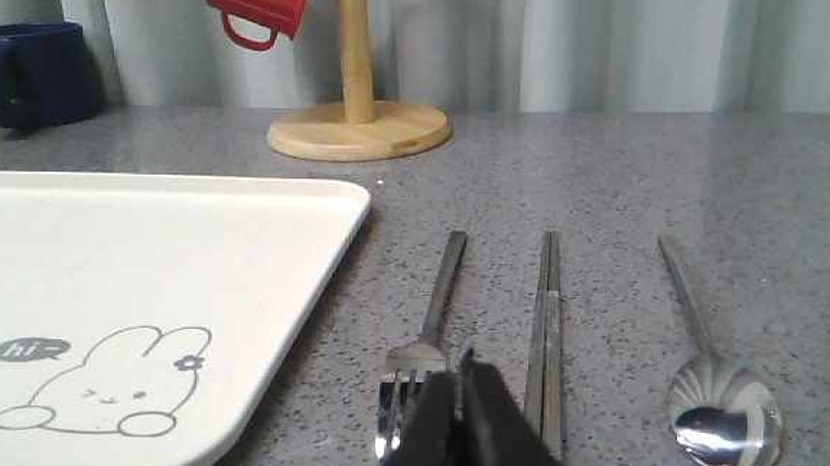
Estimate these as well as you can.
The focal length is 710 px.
Prompt: To crop this photo so the fork at (415, 359) is cut out but the spoon at (725, 417) stays in, which side should be trimmed: left or right?
Response: left

Prompt: Starting at the spoon at (725, 417) in the picture, which horizontal direction leads away from the fork at (415, 359), right or left?
Response: right

